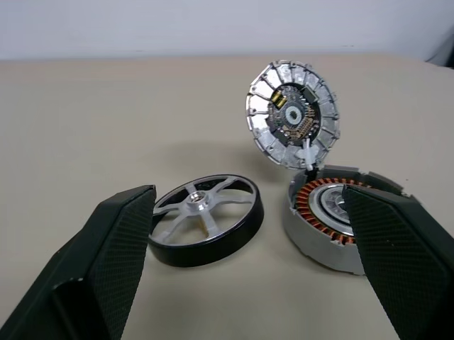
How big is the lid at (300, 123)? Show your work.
True size: about 8.6 cm
Edge pixels: (256, 78), (328, 151)
Size in the image = sqrt((328 - 256)^2 + (151 - 78)^2) = 103 px
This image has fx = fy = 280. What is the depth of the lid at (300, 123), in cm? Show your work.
Depth = focal length * true size / size in the image = 280 * 8.6 / 103 = 23.4 cm
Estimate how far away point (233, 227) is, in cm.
17.0
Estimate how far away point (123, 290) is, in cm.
7.2
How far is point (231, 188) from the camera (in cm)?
21.9
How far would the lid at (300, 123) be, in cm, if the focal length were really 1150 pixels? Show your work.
Depth = focal length * true size / size in the image = 1150 * 8.6 / 103 = 96.0 cm
